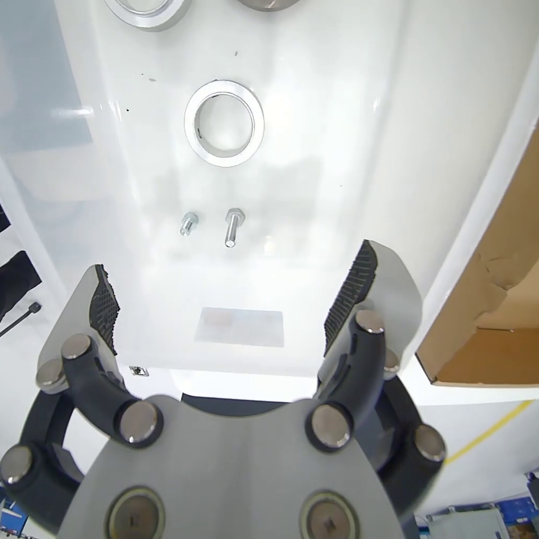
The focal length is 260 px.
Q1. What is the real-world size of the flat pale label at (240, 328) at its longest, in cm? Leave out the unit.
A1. 6.0

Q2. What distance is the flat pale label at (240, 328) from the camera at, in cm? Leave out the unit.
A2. 17.8

